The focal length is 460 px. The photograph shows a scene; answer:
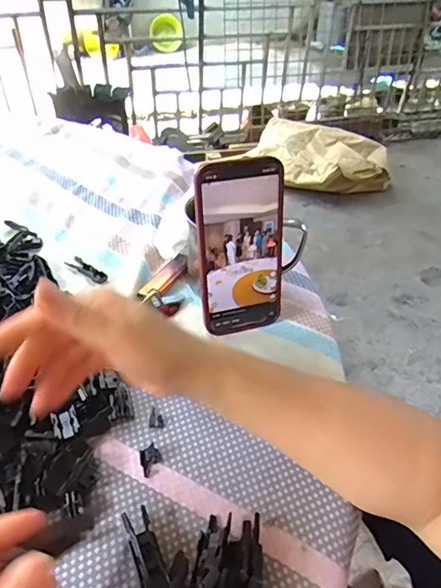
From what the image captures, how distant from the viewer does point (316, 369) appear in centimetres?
43.3

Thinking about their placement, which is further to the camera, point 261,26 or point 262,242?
point 261,26

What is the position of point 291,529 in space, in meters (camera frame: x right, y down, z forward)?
(0.047, 0.157, 0.309)

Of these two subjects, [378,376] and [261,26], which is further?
[261,26]

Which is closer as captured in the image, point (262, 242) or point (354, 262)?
point (262, 242)

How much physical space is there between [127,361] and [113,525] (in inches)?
4.74

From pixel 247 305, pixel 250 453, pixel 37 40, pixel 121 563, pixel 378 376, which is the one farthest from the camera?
pixel 37 40

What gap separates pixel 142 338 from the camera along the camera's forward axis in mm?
271

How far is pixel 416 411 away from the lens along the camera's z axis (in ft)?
1.07

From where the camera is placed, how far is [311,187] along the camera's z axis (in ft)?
7.57

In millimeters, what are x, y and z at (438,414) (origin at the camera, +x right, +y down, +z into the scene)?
(657, 363, 1402)

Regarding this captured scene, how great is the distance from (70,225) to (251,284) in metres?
0.27

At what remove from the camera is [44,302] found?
24.9 cm

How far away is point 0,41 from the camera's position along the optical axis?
2.26 metres

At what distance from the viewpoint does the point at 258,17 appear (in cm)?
249.5

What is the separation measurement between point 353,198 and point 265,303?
1956 mm

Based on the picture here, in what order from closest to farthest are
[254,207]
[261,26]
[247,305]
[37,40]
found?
1. [254,207]
2. [247,305]
3. [37,40]
4. [261,26]

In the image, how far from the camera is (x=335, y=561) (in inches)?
11.67

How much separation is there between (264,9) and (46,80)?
1.20 m

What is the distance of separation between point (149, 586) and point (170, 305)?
25.3cm

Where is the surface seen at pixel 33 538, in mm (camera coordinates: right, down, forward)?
(-90, 117, 223)

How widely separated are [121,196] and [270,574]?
492 mm

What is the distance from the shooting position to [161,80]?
265.2 cm
